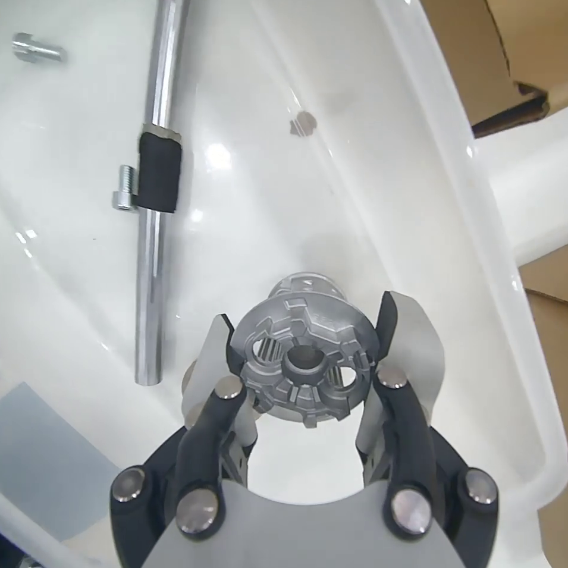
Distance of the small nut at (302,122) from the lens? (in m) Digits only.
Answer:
0.146
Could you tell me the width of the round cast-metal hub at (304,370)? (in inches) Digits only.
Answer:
2.1
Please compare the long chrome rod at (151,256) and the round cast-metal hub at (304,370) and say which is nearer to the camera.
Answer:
round cast-metal hub
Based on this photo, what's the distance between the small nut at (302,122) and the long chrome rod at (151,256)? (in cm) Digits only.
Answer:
10.8
